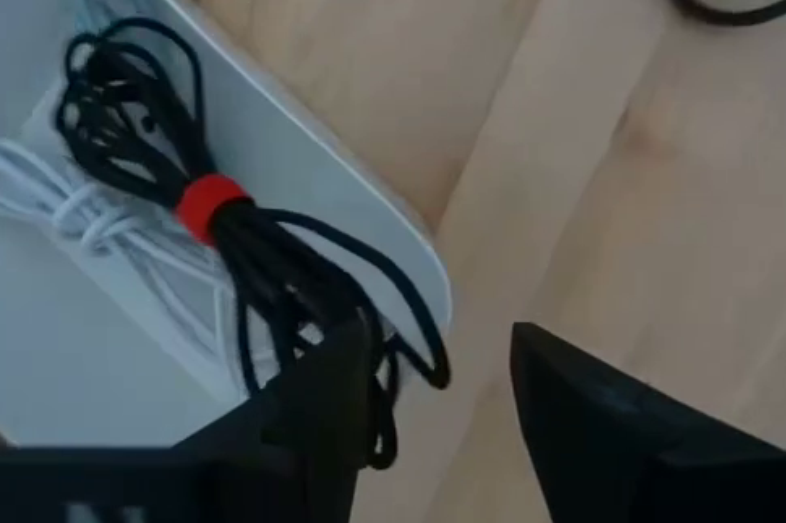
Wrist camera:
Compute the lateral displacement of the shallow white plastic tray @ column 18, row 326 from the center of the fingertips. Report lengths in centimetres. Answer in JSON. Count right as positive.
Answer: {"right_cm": -15.5}
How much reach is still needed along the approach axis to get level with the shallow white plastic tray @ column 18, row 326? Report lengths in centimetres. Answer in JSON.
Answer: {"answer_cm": 8.0}
